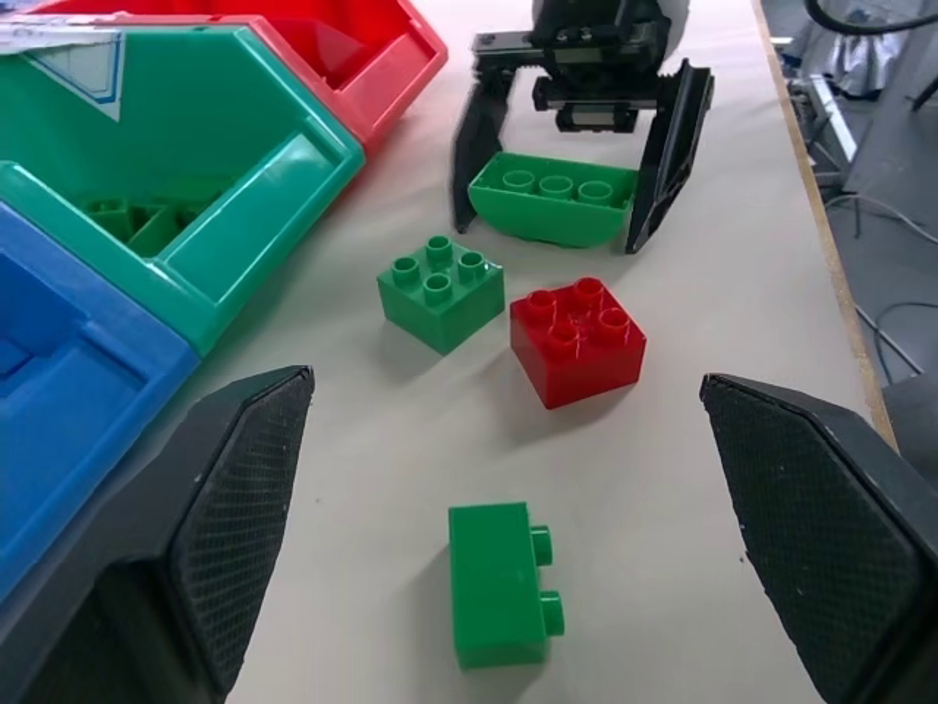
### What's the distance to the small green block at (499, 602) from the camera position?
Approx. 12.5 cm

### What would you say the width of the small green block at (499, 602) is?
Approx. 2.0 cm

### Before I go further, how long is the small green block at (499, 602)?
Approx. 3.5 cm

